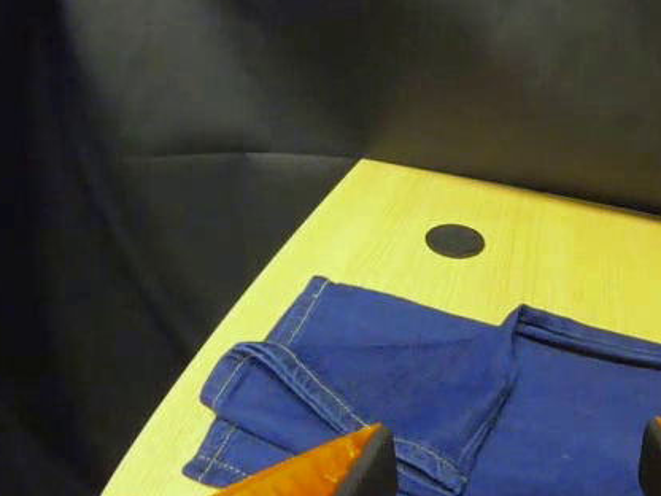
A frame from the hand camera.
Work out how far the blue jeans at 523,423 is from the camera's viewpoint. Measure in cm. 27.0 centimetres
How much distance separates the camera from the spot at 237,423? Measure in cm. 28.1 centimetres
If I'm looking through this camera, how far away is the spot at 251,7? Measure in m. 0.478 metres
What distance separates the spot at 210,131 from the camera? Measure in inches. 22.4 inches
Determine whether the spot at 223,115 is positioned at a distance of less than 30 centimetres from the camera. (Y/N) N
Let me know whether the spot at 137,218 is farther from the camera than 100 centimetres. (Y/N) N
